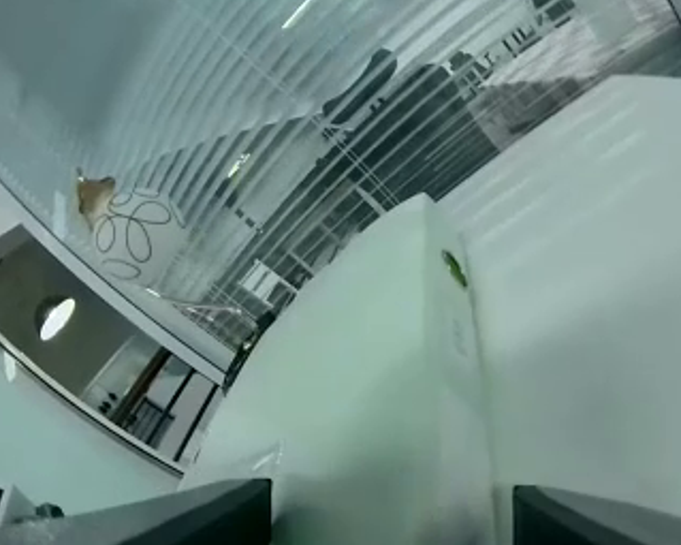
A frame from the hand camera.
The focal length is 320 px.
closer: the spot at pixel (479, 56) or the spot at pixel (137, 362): The spot at pixel (479, 56)
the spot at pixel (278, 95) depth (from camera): 42.2 centimetres
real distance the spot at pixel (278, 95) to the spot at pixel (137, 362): 346.4 centimetres
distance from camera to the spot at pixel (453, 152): 40.7 centimetres
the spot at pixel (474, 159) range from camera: 40.4 centimetres
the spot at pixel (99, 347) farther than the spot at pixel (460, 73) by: 257.1 centimetres
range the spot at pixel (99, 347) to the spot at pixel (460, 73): 376.7 centimetres
